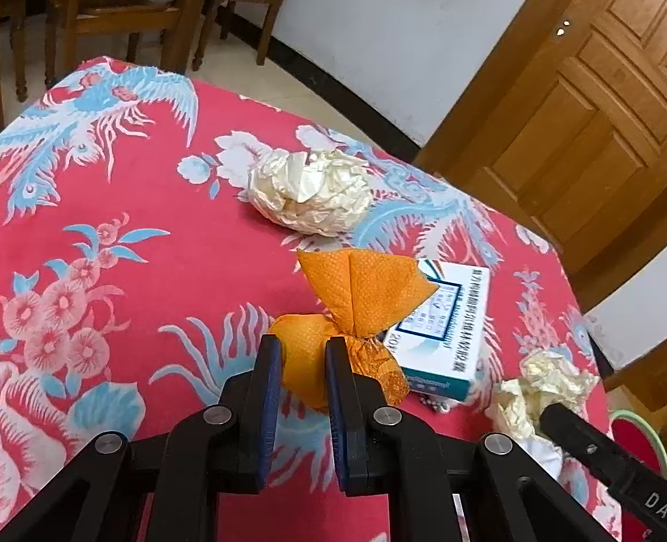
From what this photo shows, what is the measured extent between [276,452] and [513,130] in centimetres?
157.6

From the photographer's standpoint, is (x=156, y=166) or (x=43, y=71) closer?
(x=156, y=166)

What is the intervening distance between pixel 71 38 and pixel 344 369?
3.269 feet

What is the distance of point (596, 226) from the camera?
124.3cm

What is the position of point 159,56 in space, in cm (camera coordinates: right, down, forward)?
(-77.5, -96.9, 127.2)

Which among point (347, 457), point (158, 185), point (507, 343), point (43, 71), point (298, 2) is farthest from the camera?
point (298, 2)

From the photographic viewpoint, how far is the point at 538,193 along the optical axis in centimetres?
136.6

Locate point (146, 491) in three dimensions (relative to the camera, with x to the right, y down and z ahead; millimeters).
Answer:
(-42, 52, 63)

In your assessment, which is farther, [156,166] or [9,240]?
[156,166]

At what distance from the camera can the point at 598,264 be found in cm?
122.6

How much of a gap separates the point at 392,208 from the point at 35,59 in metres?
1.71

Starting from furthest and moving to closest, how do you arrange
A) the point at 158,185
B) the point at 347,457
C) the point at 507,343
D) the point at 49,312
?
1. the point at 507,343
2. the point at 158,185
3. the point at 49,312
4. the point at 347,457

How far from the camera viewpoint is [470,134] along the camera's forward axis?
138.9cm

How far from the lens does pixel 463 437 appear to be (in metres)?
0.19

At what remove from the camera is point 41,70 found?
0.92 m

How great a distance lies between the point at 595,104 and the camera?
1.04 m

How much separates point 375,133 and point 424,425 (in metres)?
1.58

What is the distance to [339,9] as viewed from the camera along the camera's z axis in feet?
4.28

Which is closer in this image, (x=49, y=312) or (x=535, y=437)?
(x=49, y=312)

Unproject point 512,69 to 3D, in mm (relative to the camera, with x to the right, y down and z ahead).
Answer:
(714, -765, 1107)

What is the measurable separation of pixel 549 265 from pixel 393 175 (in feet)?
0.76

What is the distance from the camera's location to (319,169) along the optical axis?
7.41 inches

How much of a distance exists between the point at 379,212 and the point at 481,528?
0.775ft
